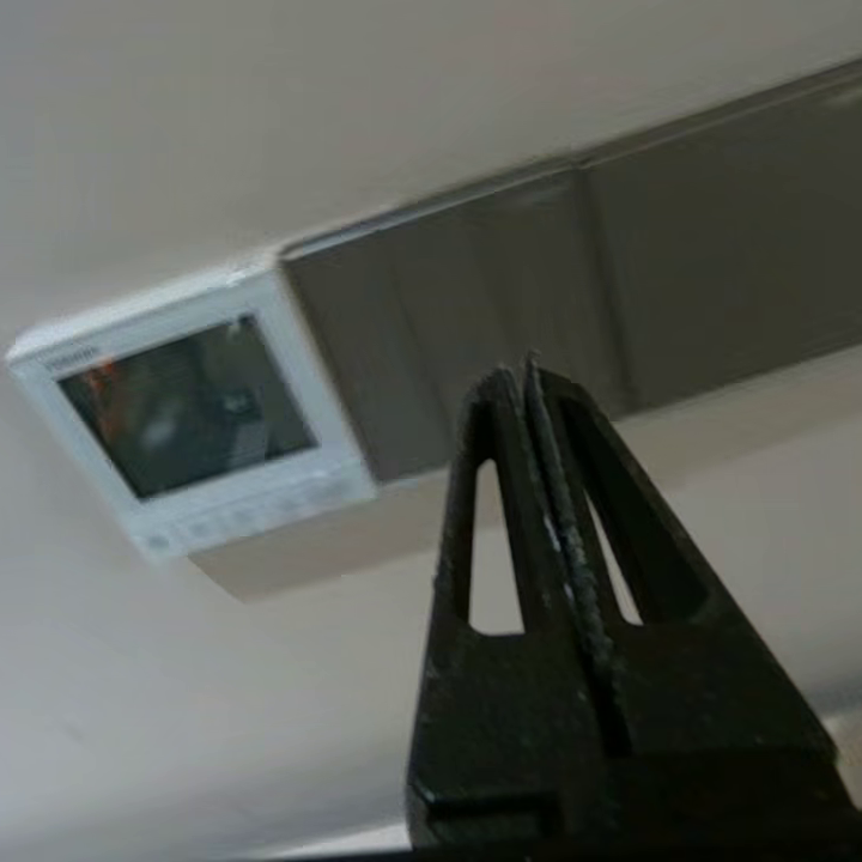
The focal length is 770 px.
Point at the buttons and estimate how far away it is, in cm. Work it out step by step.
Position in the image: (244, 517)
Edge pixels: (146, 546), (360, 482)
Span in pixels = √((360 − 146)² + (546 − 482)²) = 223 px
Actual span ≈ 7.8 cm
Depth = focal length × actual span / span in pixels = 770 × 7.8 / 223 = 26.9 cm
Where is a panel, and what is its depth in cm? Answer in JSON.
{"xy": [192, 408], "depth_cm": 23.7}
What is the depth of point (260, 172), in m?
0.21
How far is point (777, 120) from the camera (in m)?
0.20
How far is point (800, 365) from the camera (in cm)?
25.7
